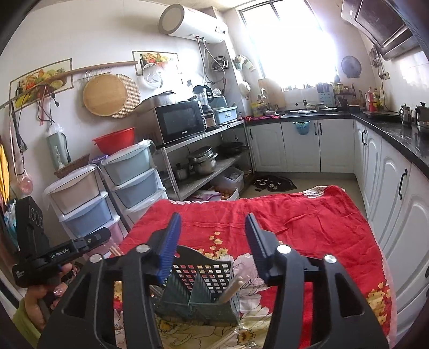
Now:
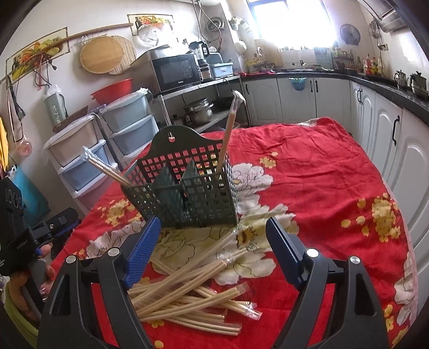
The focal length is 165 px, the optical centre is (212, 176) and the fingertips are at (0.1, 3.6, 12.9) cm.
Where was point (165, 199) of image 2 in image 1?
[172, 308]
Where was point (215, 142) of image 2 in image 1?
[221, 263]
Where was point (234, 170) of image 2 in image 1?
[238, 263]
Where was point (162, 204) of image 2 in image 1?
[170, 309]
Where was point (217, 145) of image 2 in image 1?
[223, 265]
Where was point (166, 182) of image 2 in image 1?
[174, 293]
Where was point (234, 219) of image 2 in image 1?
[235, 320]
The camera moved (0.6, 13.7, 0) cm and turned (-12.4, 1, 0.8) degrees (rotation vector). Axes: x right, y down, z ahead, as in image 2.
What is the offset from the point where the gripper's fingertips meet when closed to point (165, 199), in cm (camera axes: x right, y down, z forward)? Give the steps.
In image 1: (172, 308)
Lens distortion: too large to triangulate
Depth ≈ 24.8 cm
Right of the camera ≈ -7.5 cm
Down from the camera ≈ 3.5 cm
From the fingertips = (right, down, depth) - fingertips = (-7.5, 3.5, 24.8) - (0.1, 3.6, 12.9) = (-7.6, -0.1, 11.9) cm
Between the fingers? no
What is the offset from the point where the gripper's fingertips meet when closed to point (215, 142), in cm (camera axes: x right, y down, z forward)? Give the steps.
In image 1: (221, 263)
Lens distortion: too large to triangulate
Depth ≈ 26.1 cm
Right of the camera = (x - centre x) * depth / focal length = (215 - 212) * 26.1 / 165 = 0.5 cm
Down from the camera = (y - centre y) * depth / focal length = (142 - 176) * 26.1 / 165 = -5.4 cm
From the fingertips = (right, down, depth) - fingertips = (0.5, -5.4, 26.1) - (0.1, 3.6, 12.9) = (0.4, -9.0, 13.2) cm
Between the fingers? no
